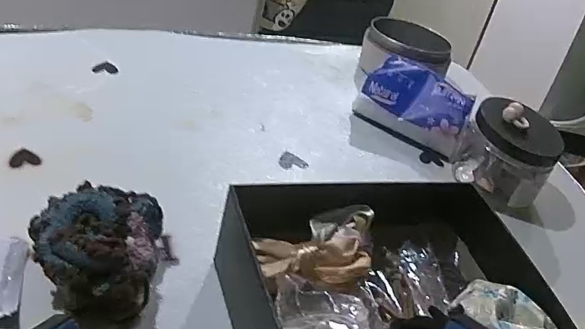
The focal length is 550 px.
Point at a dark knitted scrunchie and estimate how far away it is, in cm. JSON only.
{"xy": [93, 244], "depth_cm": 29.9}
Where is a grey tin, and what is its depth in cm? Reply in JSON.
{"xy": [405, 45], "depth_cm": 62.0}
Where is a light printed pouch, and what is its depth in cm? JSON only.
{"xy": [504, 305], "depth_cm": 31.9}
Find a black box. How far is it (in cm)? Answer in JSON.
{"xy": [240, 281], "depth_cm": 32.2}
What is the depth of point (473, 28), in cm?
204.9
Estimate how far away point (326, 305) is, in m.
0.338
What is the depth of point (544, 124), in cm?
50.7
